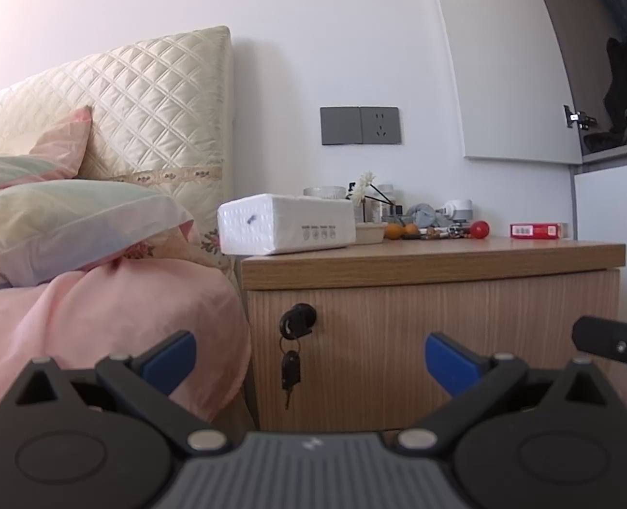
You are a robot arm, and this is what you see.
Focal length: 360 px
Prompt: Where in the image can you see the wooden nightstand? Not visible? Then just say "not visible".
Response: (434,259)

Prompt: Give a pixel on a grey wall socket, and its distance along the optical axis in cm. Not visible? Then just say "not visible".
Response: (361,125), 72 centimeters

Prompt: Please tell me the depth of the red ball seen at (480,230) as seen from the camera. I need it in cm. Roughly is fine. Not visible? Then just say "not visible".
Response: The camera is 51 centimeters from the red ball seen at (480,230).

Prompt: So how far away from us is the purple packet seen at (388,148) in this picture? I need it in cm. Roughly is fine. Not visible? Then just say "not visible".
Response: not visible

